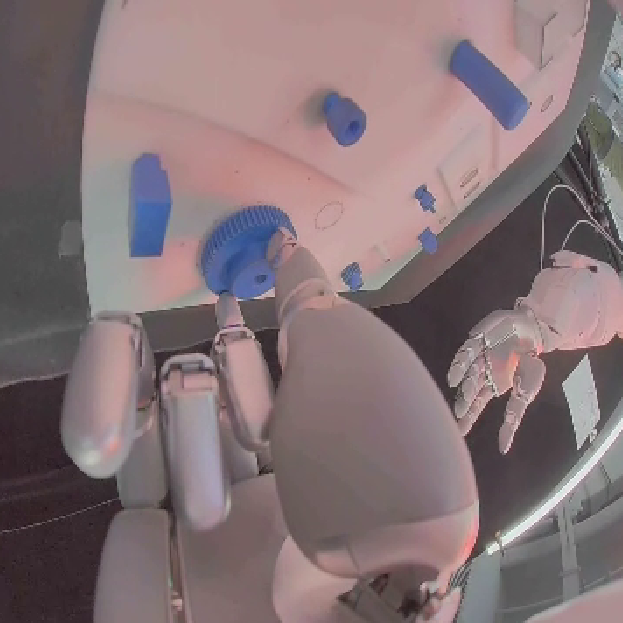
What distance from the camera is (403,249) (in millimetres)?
301

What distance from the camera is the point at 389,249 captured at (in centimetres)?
27.3

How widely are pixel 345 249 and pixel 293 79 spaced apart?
0.158m

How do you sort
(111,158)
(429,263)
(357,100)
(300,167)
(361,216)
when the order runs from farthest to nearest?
(429,263) → (361,216) → (300,167) → (357,100) → (111,158)

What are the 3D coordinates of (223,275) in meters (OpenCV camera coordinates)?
(-0.049, -0.016, 0.125)

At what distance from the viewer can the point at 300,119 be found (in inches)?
3.08

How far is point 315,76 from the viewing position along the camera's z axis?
67mm

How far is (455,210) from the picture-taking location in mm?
285

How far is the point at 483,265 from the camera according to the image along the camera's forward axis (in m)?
0.655

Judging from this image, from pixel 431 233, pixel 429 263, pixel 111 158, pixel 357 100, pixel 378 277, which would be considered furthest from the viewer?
pixel 429 263

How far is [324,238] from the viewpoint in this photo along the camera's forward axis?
0.599 ft

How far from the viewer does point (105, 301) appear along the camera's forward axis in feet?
0.337

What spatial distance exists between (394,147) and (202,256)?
4.63 inches

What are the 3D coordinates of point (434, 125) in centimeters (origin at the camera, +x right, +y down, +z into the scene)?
(7.2, -8.8, 11.2)

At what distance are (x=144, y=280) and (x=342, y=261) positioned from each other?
176 mm

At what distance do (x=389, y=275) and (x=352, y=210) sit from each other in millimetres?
215

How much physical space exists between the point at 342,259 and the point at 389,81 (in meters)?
0.157

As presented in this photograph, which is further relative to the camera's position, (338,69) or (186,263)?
(186,263)

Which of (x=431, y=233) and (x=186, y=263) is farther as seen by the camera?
(x=431, y=233)

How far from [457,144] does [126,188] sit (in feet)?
0.736

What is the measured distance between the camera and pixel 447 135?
145mm

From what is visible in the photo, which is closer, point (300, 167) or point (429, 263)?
point (300, 167)

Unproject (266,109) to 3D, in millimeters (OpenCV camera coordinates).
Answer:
(-14, -55, 69)
